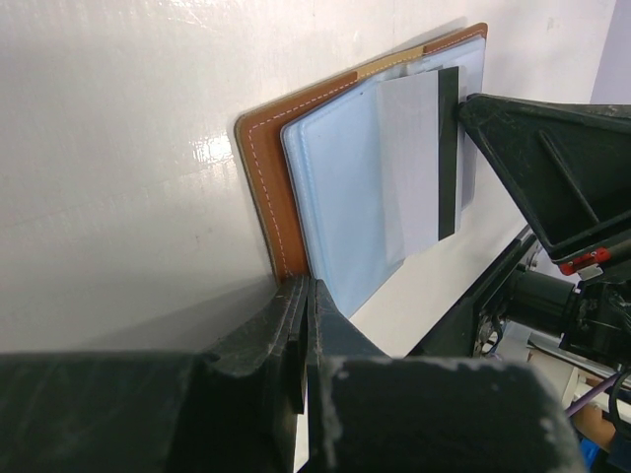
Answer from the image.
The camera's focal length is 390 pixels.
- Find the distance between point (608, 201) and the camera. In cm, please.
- 16.6 cm
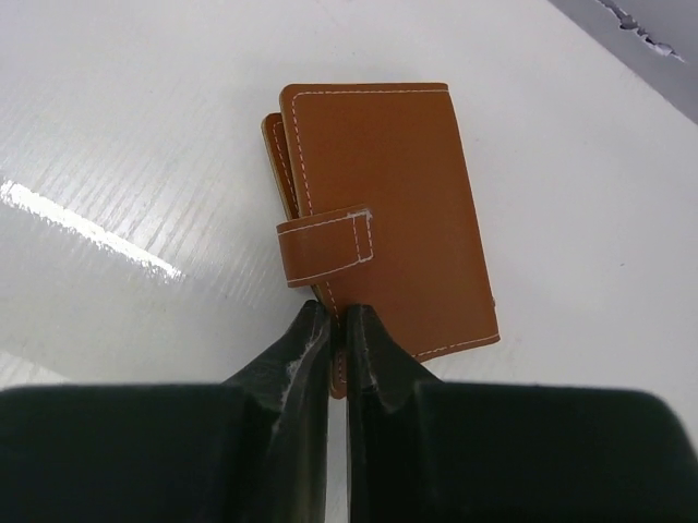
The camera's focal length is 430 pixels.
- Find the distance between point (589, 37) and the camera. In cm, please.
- 20.6 cm
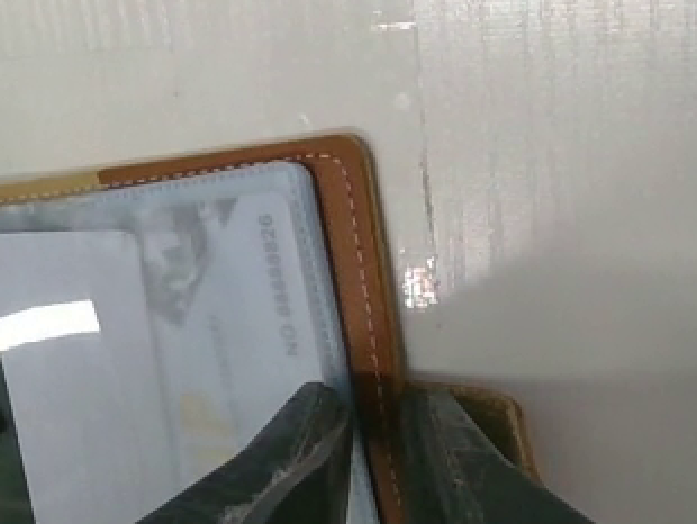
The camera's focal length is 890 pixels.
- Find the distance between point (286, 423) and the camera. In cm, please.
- 11.7 cm
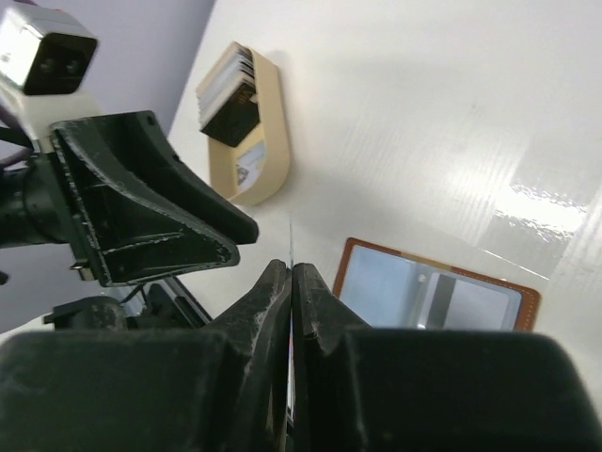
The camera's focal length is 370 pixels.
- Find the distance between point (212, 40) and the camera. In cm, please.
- 55.4 cm
